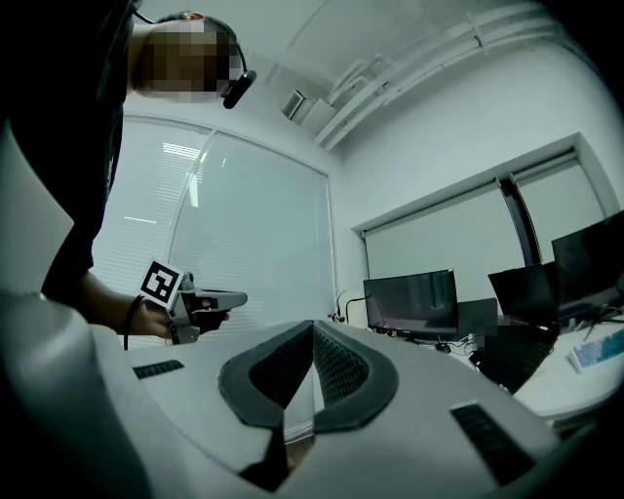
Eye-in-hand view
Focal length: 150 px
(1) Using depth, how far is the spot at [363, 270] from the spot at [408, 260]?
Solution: around 47.7 cm
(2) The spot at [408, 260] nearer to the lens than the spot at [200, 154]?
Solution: no
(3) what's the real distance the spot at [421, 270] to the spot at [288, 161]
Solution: around 152.8 cm
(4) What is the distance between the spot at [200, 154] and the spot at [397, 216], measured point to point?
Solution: around 170.3 cm
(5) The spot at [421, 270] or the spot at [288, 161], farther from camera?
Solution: the spot at [288, 161]
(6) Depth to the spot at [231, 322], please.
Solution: around 72.4 cm
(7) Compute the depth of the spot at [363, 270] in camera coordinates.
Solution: around 149.5 cm
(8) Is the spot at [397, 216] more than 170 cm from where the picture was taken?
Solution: no
